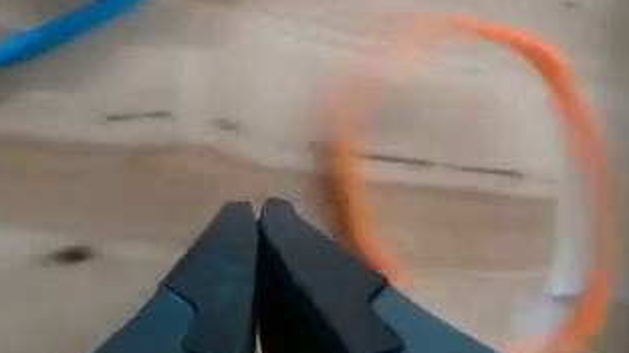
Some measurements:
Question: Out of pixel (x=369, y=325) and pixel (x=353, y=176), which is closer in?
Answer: Checking pixel (x=369, y=325) against pixel (x=353, y=176), the one with less depth is pixel (x=369, y=325).

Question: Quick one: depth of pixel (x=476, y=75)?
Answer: The photo places pixel (x=476, y=75) at a depth of 13.6 cm.

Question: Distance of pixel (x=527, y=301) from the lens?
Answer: Looking through the camera, pixel (x=527, y=301) is about 14.1 cm away.

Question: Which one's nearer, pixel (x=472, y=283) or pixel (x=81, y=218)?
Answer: Looking at pixel (x=472, y=283) and pixel (x=81, y=218), the camera sits closer to pixel (x=81, y=218).

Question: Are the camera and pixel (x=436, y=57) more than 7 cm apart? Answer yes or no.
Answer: yes

